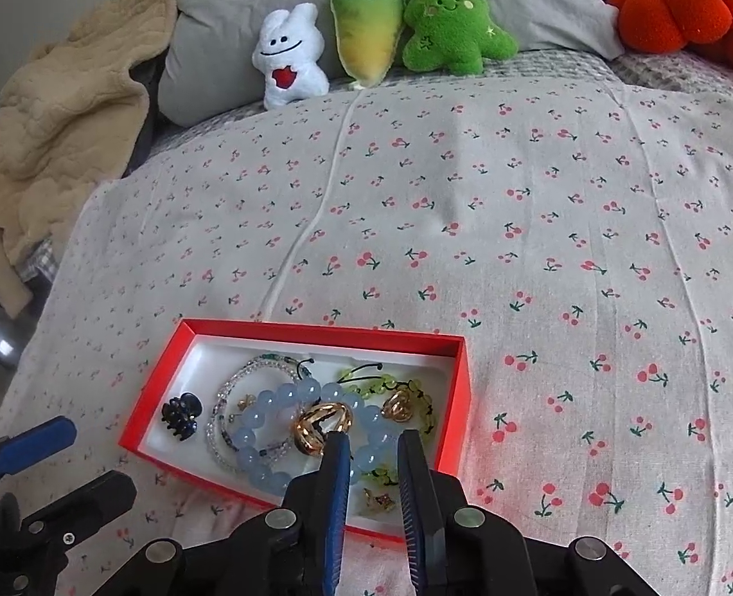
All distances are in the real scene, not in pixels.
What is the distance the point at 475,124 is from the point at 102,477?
37.9 centimetres

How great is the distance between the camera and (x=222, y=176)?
43.8 cm

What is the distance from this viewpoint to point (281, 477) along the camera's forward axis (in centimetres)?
16.2

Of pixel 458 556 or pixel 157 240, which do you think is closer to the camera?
pixel 458 556

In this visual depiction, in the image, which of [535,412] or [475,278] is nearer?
[535,412]

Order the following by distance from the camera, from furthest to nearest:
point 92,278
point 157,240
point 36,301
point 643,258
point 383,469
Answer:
point 36,301
point 92,278
point 157,240
point 643,258
point 383,469

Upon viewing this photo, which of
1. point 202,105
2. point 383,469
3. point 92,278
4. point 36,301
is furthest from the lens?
point 36,301

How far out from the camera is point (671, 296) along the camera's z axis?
199mm

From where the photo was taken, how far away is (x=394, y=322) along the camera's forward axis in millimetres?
252

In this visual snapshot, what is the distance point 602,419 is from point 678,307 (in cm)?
9.6

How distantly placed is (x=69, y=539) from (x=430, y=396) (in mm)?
164

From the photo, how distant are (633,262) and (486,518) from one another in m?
0.235

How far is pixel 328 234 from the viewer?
12.74 inches

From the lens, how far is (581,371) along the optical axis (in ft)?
0.632

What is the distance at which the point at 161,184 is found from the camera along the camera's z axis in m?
0.496

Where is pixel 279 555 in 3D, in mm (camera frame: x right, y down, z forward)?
(-18, 50, 65)

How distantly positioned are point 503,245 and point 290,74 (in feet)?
1.549

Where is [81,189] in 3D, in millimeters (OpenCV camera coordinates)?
(-645, -265, 708)

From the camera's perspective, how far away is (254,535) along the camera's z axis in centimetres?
6.6

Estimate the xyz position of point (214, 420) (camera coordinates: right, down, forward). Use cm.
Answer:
(-8.7, 6.7, 20.4)

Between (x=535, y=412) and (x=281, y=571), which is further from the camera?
(x=535, y=412)

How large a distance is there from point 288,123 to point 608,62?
56.6 centimetres

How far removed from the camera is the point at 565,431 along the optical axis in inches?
6.89
